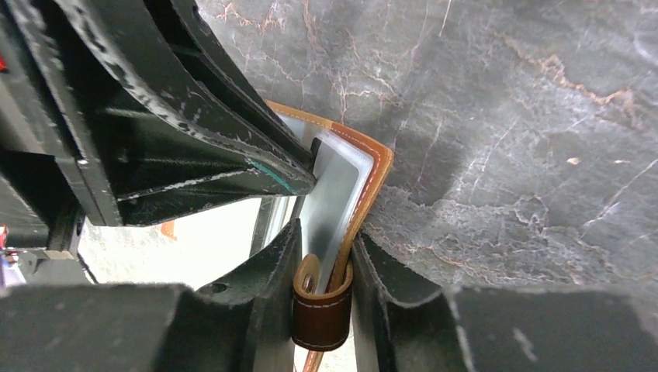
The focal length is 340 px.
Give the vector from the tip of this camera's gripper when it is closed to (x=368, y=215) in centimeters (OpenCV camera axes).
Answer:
(2.1, -0.3, 0.9)

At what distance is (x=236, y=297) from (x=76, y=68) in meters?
0.059

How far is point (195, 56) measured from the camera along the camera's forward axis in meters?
0.099

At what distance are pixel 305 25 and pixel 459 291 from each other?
160 mm

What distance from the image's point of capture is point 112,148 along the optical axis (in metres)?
0.098

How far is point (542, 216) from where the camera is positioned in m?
0.122

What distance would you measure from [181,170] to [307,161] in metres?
0.055

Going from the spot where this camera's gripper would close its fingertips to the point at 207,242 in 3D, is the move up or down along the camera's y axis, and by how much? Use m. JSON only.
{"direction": "down", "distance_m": 0.020}

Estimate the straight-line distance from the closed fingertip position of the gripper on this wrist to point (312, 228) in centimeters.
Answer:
0.7

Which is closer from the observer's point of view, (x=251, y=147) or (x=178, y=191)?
(x=251, y=147)

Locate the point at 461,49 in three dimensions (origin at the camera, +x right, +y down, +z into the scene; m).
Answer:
(0.052, -0.054, 0.129)

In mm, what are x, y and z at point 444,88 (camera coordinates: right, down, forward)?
(47, -40, 134)

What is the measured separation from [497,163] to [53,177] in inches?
6.13

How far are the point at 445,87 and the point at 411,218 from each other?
0.057 meters

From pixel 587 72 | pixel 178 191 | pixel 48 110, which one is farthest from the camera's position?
pixel 178 191

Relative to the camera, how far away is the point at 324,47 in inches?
6.29

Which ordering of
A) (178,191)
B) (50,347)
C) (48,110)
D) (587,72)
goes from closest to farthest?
1. (50,347)
2. (48,110)
3. (587,72)
4. (178,191)

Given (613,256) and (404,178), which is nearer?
(613,256)

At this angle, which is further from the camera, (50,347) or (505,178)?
(505,178)

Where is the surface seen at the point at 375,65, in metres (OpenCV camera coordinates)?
(0.021, -0.054, 0.148)

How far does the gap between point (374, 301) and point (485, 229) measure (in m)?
0.082

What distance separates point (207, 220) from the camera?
219 mm

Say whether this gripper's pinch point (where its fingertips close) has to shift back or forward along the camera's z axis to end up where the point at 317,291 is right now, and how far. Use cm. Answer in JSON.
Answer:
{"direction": "back", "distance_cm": 1.9}

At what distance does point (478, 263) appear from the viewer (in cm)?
13.5

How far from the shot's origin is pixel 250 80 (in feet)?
0.610

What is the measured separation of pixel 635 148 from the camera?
0.349 feet

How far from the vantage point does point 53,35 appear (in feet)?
0.206
